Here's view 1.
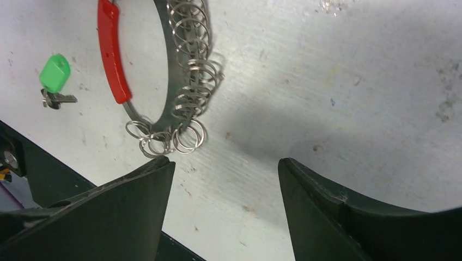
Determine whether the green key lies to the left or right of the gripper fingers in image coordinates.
Left.
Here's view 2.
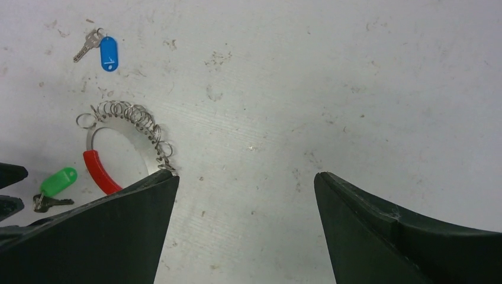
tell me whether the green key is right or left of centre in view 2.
Left.
